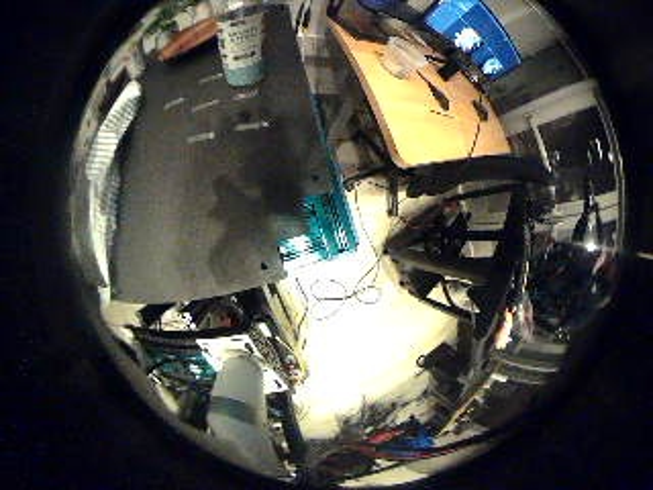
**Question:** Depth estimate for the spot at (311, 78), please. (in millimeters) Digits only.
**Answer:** 784

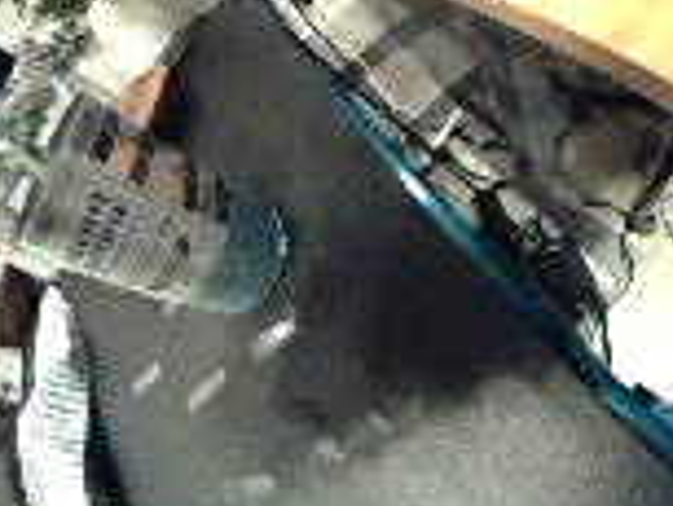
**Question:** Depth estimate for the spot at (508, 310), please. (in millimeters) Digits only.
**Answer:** 121

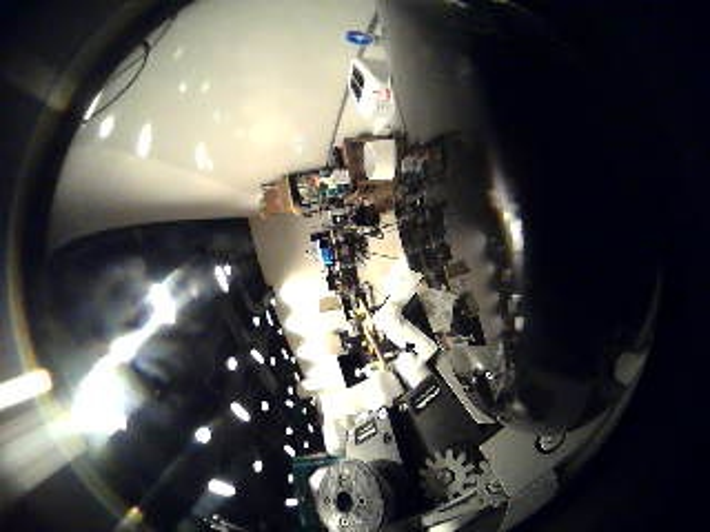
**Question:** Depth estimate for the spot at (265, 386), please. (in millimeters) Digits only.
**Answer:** 3836

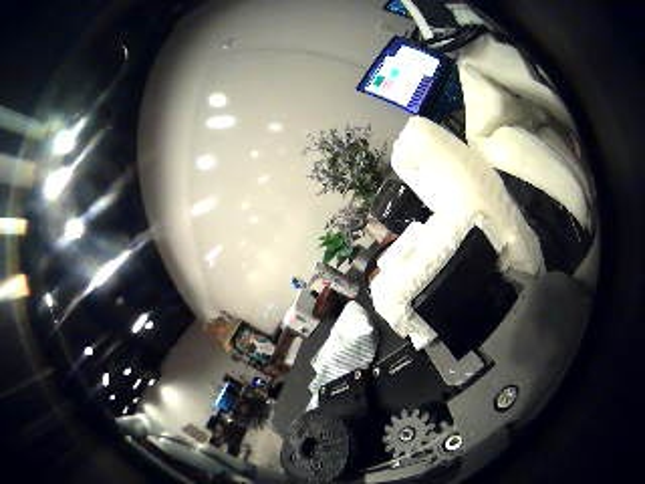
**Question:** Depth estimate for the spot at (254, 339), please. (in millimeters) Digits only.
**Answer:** 1351

